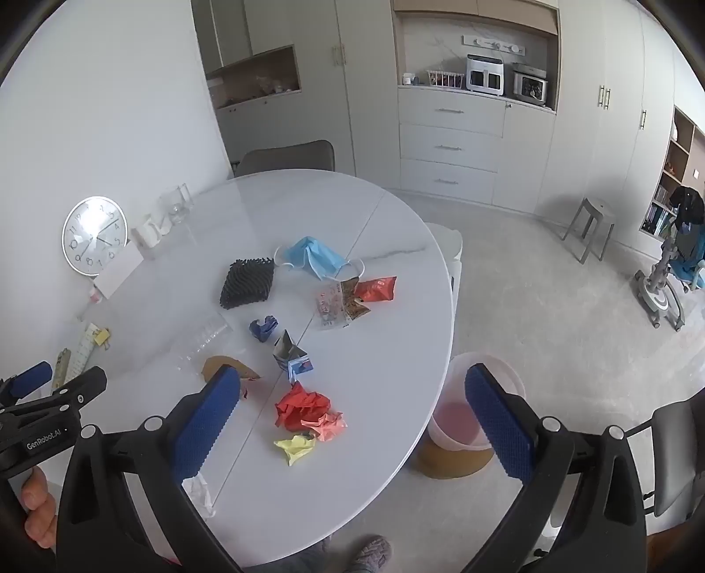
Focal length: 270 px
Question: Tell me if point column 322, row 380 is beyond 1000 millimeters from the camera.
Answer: no

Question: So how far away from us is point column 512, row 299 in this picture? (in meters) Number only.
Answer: 1.368

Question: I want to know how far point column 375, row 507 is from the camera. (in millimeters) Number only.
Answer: 776

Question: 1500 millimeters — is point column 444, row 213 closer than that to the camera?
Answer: no

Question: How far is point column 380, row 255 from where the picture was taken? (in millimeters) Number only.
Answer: 576

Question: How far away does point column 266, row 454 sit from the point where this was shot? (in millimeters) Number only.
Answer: 323

